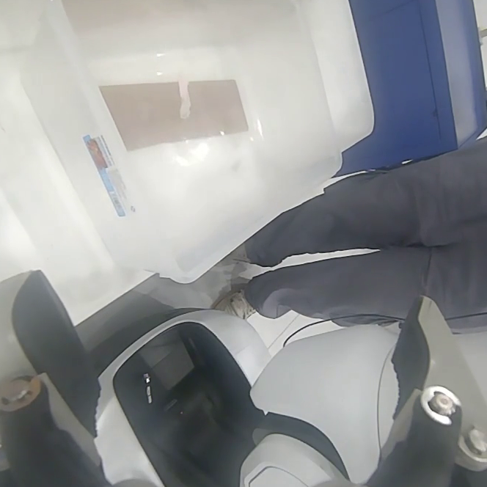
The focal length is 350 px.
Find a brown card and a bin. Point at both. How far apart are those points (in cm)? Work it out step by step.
Brown card: pixel (173, 114), depth ≈ 36.9 cm
Bin: pixel (79, 140), depth ≈ 24.8 cm
Offset in the image plane ≈ 8.9 cm
Depth offset = 36.9 − 24.8 = 12.1 cm
Distance = √(offset in the image plane² + depth offset²) = √(8.9² + 12.1²) = 15.0 cm
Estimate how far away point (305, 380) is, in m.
0.445
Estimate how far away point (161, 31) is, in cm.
33.1
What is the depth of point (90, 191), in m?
0.277
